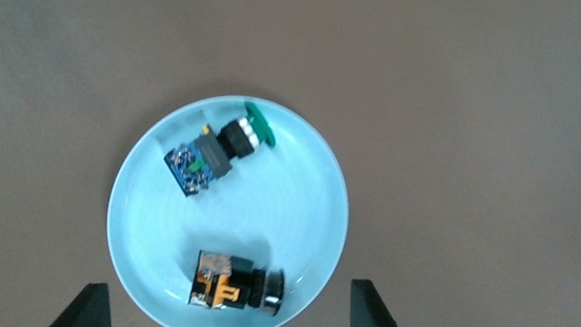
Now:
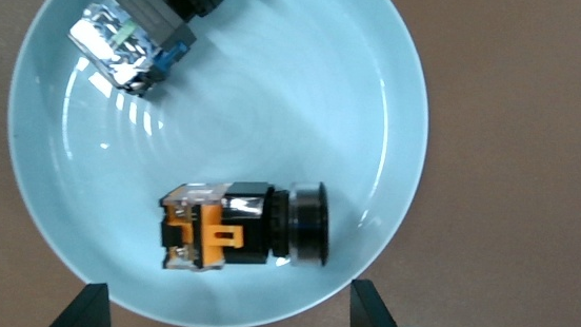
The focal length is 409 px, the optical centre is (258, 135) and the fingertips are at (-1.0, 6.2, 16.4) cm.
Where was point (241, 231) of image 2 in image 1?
[238, 292]
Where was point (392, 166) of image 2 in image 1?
[318, 260]
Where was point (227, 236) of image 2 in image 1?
[229, 293]
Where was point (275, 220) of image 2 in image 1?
[256, 288]
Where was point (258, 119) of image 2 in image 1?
[251, 219]
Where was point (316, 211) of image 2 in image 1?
[278, 287]
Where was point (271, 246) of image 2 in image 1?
[249, 301]
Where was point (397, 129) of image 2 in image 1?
[326, 240]
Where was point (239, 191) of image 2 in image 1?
[238, 268]
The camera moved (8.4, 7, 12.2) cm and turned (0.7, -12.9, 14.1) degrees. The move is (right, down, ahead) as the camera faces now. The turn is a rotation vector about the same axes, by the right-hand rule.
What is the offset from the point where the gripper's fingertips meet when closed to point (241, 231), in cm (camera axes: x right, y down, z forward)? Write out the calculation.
Match in image 1: (238, 292)
Lens distortion: small
Corrected for the turn = (238, 292) rotated by (-0.7, 12.9, -14.1) degrees = (371, 290)
Shift in x = 371 − 241 = 130 px
Pixels from centre = 371 − 258 = 113 px
Depth = (focal length × move right − pixels from centre × move ahead) / shift = (409 × 8.4 − 113 × 12.2) / 130 = (3435.6 − 1378.6) / 130 = 2057 / 130 = 15.8 cm
Right of the camera = (x − centre x) × depth / focal length = (241 − 258) × 15.8 / 409 = -0.7 cm
Down from the camera = (y − centre y) × depth / focal length = (231 − 135) × 15.8 / 409 = 3.7 cm
Offset = (right, down, depth) − fingertips = (-0.7, 3.7, 15.8) − (-1.0, 6.2, 16.4) = (0.3, -2.5, -0.6) cm
Is that point where the fingertips would close? no
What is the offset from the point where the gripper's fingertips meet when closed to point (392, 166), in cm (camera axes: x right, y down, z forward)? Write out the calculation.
Match in image 1: (318, 260)
Lens distortion: small
Corrected for the turn = (318, 260) rotated by (-0.7, 12.9, -14.1) degrees = (449, 243)
Shift in y = 243 − 166 = 77 px
Pixels from centre = 243 − 135 = 108 px
Depth = (focal length × move down − pixels from centre × move ahead) / shift = (409 × 7 − 108 × 12.2) / 77 = (2863 − 1317.6) / 77 = 1545.4 / 77 = 20.1 cm
Right of the camera = (x − centre x) × depth / focal length = (392 − 258) × 20.1 / 409 = 6.6 cm
Down from the camera = (y − centre y) × depth / focal length = (166 − 135) × 20.1 / 409 = 1.5 cm
Offset = (right, down, depth) − fingertips = (6.6, 1.5, 20.1) − (-1.0, 6.2, 16.4) = (7.6, -4.7, 3.7) cm
Is that point where the fingertips would close? no
